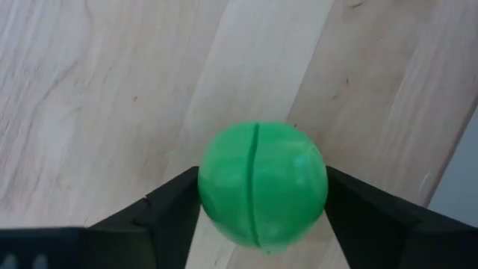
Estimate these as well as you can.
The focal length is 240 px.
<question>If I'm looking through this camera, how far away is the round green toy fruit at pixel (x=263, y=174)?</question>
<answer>About 3.0in</answer>
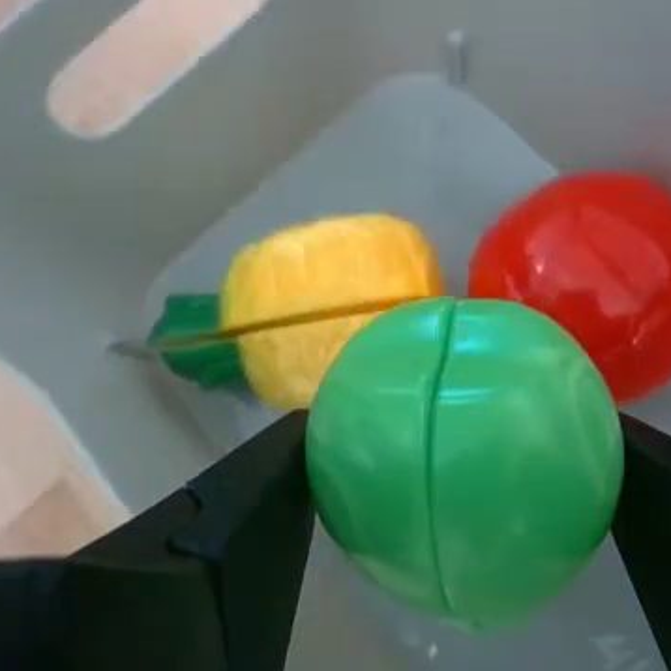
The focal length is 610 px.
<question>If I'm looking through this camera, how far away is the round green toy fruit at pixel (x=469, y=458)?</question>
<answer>About 2.9in</answer>
